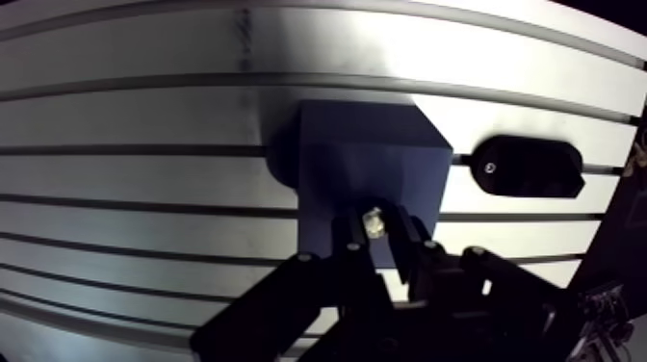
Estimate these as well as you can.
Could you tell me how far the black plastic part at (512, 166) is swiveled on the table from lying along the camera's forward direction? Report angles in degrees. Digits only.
81
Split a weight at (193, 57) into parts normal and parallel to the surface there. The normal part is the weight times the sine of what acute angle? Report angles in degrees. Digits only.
90
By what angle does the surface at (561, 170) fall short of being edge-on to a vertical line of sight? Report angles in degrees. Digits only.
20
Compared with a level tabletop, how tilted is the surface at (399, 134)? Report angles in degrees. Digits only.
89
